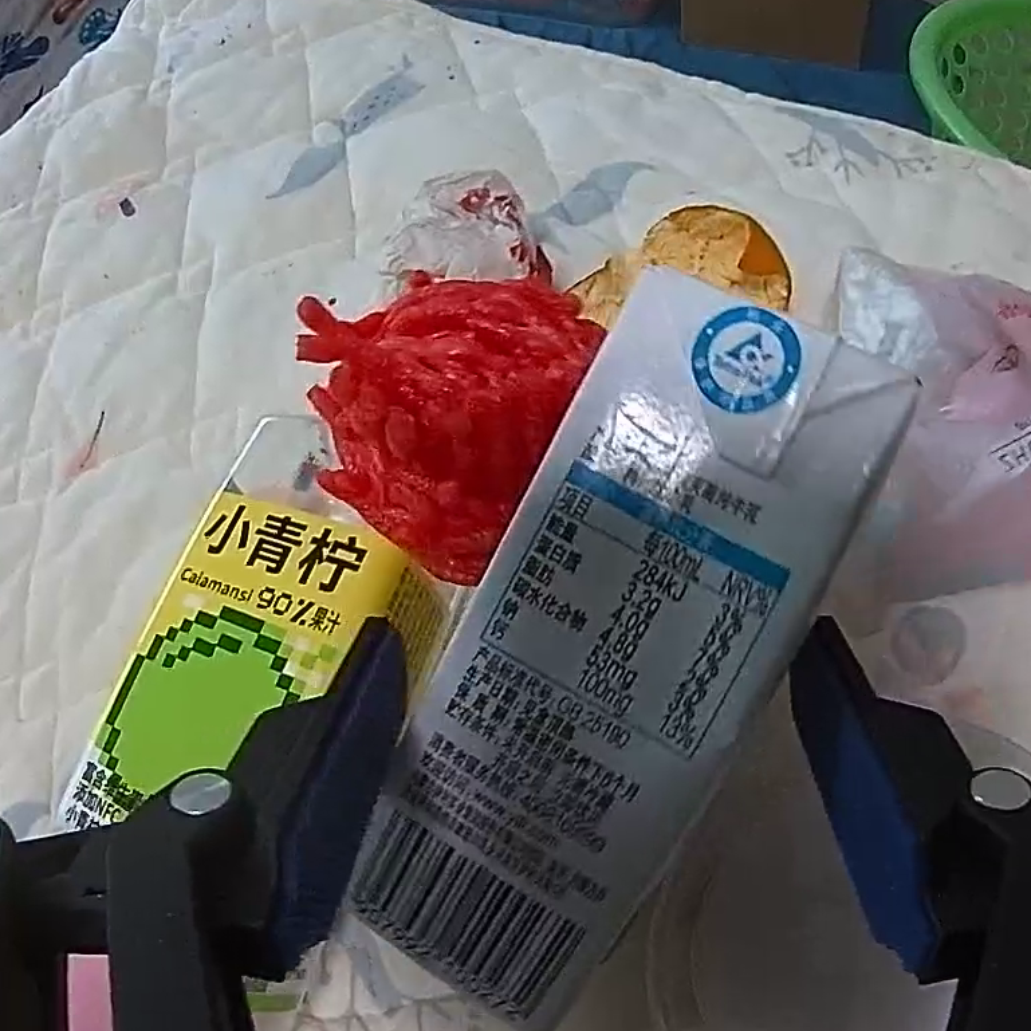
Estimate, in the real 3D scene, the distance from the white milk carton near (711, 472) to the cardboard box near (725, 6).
Around 34 inches.

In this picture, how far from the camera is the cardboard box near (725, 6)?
Around 32 inches.

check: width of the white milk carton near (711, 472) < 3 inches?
Yes.

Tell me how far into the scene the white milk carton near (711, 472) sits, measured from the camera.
Around 4 inches.

